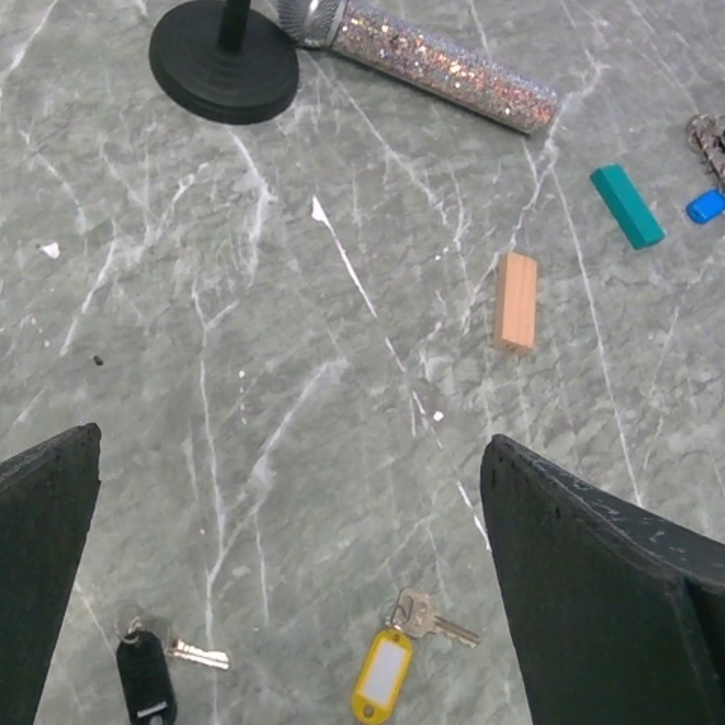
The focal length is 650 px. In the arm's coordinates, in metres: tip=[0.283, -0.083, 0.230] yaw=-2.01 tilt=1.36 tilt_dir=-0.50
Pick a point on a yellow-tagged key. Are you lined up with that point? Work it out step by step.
Yellow-tagged key: at (381, 678)
Where the gripper would land if it went straight down: (192, 581)
Offset right in the picture ≈ 0.102 m
Offset up in the picture ≈ -0.045 m
Picture right, in the arm's axes = (cos(yaw), sin(yaw)) = (cos(-2.01), sin(-2.01)) = (-0.425, -0.905)
Picture up, in the arm's axes = (-sin(yaw), cos(yaw)) = (0.905, -0.425)
Move = offset right × picture right + offset up × picture up = 0.102 × (-0.425, -0.905) + (-0.045) × (0.905, -0.425) = (-0.084, -0.073) m
Target = tip + move = (0.283, -0.083) + (-0.084, -0.073) = (0.199, -0.156) m
Distance to move = √((-0.084)² + (-0.073)²) = 0.111 m
Lined up (within 0.02 m)? 0.111 ≥ 0.02, so no
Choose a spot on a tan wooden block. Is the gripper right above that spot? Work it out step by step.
Tan wooden block: at (515, 293)
Where the gripper would land if it went straight down: (192, 581)
Offset right in the picture ≈ 0.205 m
Offset up in the picture ≈ 0.200 m
Picture right, in the arm's axes = (cos(yaw), sin(yaw)) = (cos(-2.01), sin(-2.01)) = (-0.425, -0.905)
Picture up, in the arm's axes = (-sin(yaw), cos(yaw)) = (0.905, -0.425)
Move = offset right × picture right + offset up × picture up = 0.205 × (-0.425, -0.905) + 0.200 × (0.905, -0.425) = (0.094, -0.271) m
Target = tip + move = (0.283, -0.083) + (0.094, -0.271) = (0.377, -0.354) m
Distance to move = √(0.094² + (-0.271)²) = 0.287 m
Lined up (within 0.02 m)? 0.287 ≥ 0.02, so no
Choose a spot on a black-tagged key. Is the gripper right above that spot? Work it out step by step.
Black-tagged key: at (141, 657)
Where the gripper would land if it went straight down: (192, 581)
Offset right in the picture ≈ -0.022 m
Offset up in the picture ≈ -0.037 m
Picture right, in the arm's axes = (cos(yaw), sin(yaw)) = (cos(-2.01), sin(-2.01)) = (-0.425, -0.905)
Picture up, in the arm's axes = (-sin(yaw), cos(yaw)) = (0.905, -0.425)
Move = offset right × picture right + offset up × picture up = -0.022 × (-0.425, -0.905) + (-0.037) × (0.905, -0.425) = (-0.024, 0.036) m
Target = tip + move = (0.283, -0.083) + (-0.024, 0.036) = (0.259, -0.047) m
Distance to move = √((-0.024)² + 0.036²) = 0.043 m
Lined up (within 0.02 m)? 0.043 ≥ 0.02, so no
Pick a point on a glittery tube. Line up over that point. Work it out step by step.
Glittery tube: at (408, 53)
Where the gripper would land if it went straight down: (192, 581)
Offset right in the picture ≈ 0.125 m
Offset up in the picture ≈ 0.390 m
Picture right, in the arm's axes = (cos(yaw), sin(yaw)) = (cos(-2.01), sin(-2.01)) = (-0.425, -0.905)
Picture up, in the arm's axes = (-sin(yaw), cos(yaw)) = (0.905, -0.425)
Move = offset right × picture right + offset up × picture up = 0.125 × (-0.425, -0.905) + 0.390 × (0.905, -0.425) = (0.300, -0.279) m
Target = tip + move = (0.283, -0.083) + (0.300, -0.279) = (0.583, -0.362) m
Distance to move = √(0.300² + (-0.279)²) = 0.410 m
Lined up before moving (within 0.02 m)? 0.410 ≥ 0.02, so no
